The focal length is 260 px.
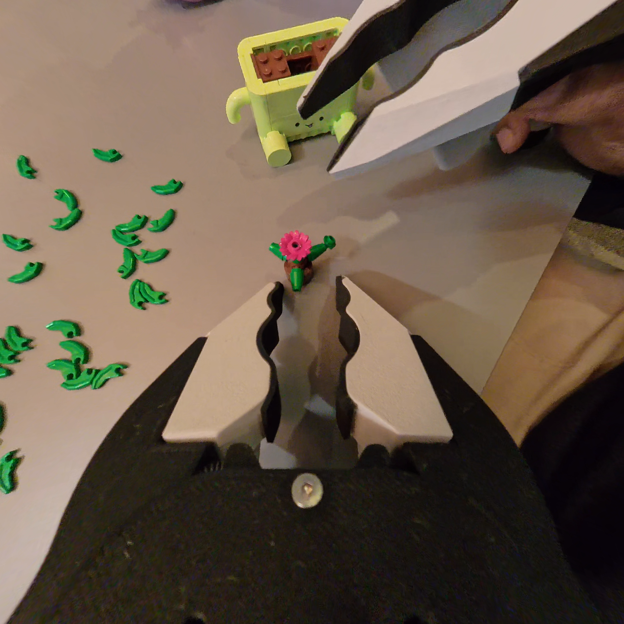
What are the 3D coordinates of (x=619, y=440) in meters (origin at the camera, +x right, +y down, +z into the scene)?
(0.137, 0.058, 0.117)

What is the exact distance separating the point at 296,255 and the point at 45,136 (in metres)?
0.210

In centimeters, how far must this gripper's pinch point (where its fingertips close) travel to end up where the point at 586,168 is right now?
20.0

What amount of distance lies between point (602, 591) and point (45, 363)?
270 mm

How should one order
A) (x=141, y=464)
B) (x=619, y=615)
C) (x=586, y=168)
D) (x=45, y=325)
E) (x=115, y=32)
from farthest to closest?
(x=115, y=32), (x=586, y=168), (x=45, y=325), (x=619, y=615), (x=141, y=464)

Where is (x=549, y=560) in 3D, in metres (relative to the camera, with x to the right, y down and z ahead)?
(0.041, 0.043, 0.045)

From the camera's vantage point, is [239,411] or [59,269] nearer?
[239,411]

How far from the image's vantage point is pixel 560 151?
0.176m

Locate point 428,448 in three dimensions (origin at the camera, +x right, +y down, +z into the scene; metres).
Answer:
(0.027, 0.032, 0.062)

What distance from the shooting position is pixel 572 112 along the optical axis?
109 mm

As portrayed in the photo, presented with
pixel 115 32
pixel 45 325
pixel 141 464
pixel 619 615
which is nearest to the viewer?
pixel 141 464

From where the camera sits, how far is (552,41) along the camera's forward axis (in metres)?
0.075

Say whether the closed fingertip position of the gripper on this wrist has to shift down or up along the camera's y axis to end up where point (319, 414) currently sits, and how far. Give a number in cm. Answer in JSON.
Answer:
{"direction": "down", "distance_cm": 6.9}

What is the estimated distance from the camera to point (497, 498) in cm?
5.3

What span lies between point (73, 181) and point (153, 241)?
0.073 meters

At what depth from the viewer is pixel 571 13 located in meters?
0.074

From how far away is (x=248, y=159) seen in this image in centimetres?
17.7

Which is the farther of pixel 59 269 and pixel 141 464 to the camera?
pixel 59 269

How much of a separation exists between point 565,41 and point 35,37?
340 millimetres

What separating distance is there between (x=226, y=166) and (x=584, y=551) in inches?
10.42

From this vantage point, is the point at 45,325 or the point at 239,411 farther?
the point at 45,325

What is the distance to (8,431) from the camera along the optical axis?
138 mm

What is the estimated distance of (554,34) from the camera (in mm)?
75

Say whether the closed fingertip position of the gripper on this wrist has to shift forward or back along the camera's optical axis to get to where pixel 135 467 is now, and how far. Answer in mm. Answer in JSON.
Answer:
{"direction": "back", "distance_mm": 96}

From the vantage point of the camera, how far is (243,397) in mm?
73

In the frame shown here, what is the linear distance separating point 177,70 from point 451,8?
7.40 inches

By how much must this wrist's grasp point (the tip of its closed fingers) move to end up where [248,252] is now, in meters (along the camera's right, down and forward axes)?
(-0.039, -0.022, 0.009)
